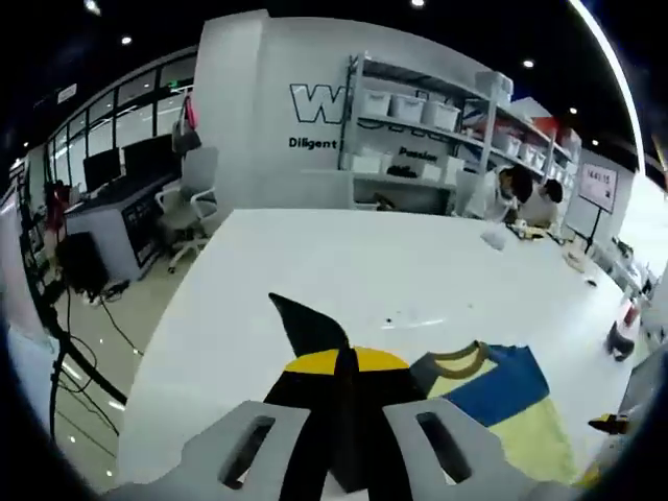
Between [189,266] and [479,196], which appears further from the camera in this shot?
[189,266]

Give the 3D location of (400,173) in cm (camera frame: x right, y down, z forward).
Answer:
(58.7, -74.1, 199.2)

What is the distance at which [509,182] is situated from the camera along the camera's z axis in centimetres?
115.8

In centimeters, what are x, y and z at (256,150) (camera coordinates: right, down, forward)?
(-88.7, -106.4, 207.5)

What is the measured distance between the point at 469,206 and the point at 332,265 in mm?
1343

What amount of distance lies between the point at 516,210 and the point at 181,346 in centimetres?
197.5

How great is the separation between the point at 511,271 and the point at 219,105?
2616mm

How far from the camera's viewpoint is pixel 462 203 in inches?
59.15

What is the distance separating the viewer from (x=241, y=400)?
0.245 m

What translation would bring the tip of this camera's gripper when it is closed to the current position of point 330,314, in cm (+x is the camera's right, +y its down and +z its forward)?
(-1.5, 7.5, 29.6)

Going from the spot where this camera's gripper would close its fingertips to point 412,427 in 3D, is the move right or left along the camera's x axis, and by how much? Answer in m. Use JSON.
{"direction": "right", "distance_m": 0.023}

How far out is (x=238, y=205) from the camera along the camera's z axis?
232.6 cm

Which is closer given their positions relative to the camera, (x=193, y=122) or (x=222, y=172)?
(x=193, y=122)

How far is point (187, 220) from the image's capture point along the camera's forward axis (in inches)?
55.80

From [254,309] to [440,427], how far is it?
0.423 meters

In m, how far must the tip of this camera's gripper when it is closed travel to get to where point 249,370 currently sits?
0.259

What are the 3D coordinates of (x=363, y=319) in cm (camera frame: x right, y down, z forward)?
(4.7, 13.5, 41.4)

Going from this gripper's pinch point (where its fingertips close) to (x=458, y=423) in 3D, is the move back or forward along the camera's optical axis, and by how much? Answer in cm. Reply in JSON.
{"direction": "back", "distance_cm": 8.3}

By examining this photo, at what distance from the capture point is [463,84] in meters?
1.927

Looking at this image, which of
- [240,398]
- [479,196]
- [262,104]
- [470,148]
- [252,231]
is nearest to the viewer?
[240,398]

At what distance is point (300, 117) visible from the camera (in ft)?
6.700

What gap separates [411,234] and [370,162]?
4.251ft

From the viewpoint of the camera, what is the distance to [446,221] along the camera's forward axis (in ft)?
3.076

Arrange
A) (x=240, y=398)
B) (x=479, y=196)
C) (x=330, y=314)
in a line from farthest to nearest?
1. (x=479, y=196)
2. (x=330, y=314)
3. (x=240, y=398)

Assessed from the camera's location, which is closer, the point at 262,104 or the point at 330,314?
the point at 330,314

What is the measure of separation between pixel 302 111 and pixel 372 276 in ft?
7.200

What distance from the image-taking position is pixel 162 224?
4.492 feet
